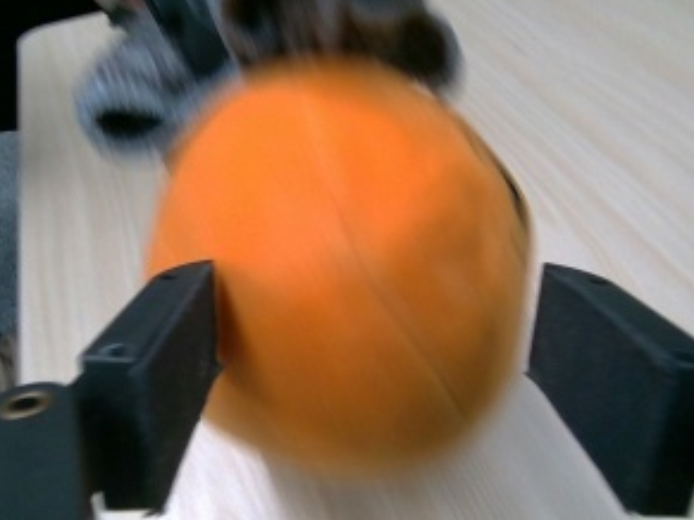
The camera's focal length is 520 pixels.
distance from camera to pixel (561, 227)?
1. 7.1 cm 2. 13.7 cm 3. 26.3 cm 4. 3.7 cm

3

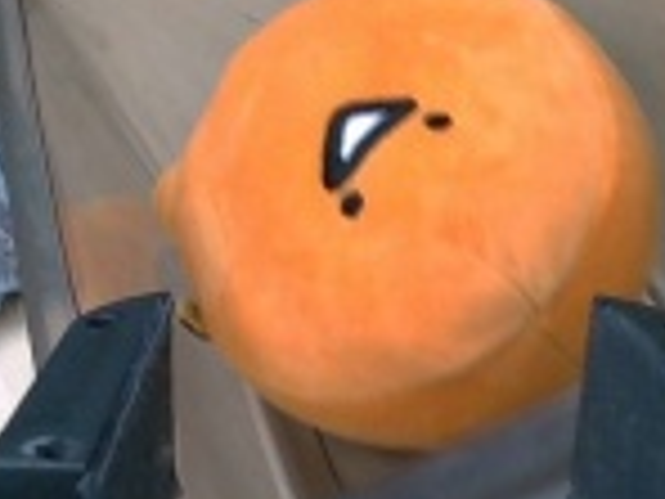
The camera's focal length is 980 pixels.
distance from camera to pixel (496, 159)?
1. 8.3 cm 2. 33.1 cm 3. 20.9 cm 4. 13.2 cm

3

